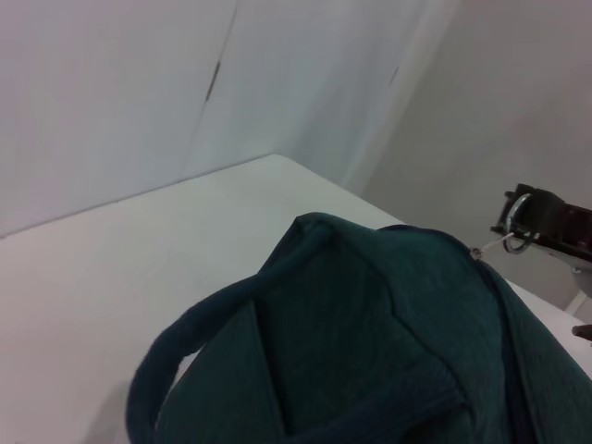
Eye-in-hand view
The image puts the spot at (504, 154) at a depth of 144.3 centimetres.
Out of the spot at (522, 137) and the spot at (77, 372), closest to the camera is the spot at (77, 372).
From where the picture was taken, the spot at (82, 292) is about 43.0 centimetres away.
